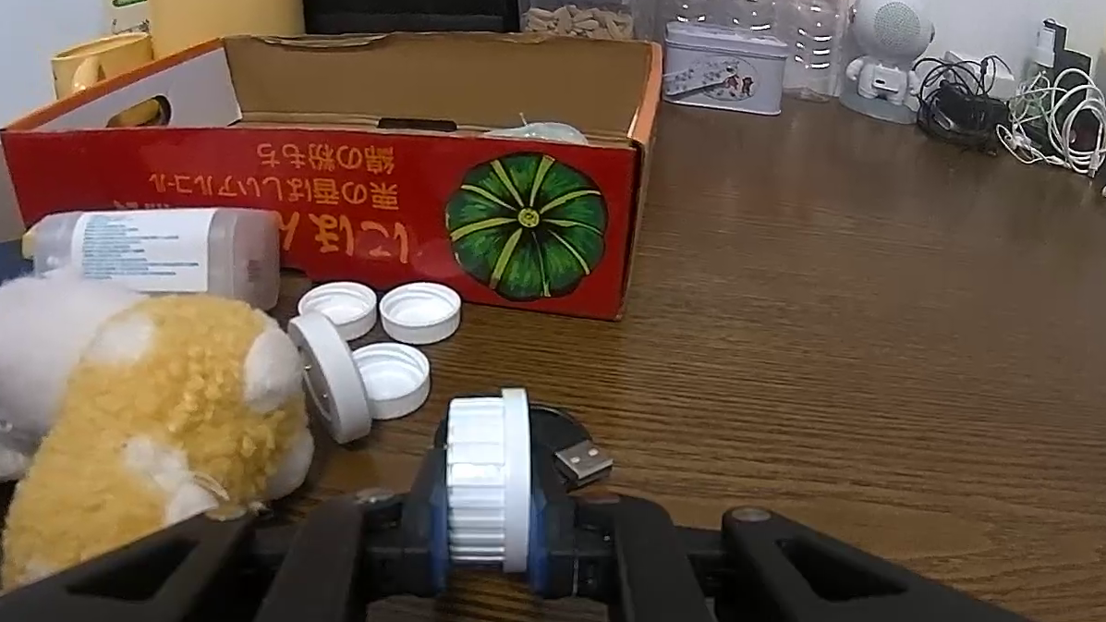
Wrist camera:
If the image is split into two equal columns numbered 0 and 1 from the right, which holds the red cardboard box at column 358, row 139, column 1 or column 0? Answer: column 1
To set a cup down as far from the red cardboard box at column 358, row 139 as possible, which side of the image should it go on, left or right? Answer: right
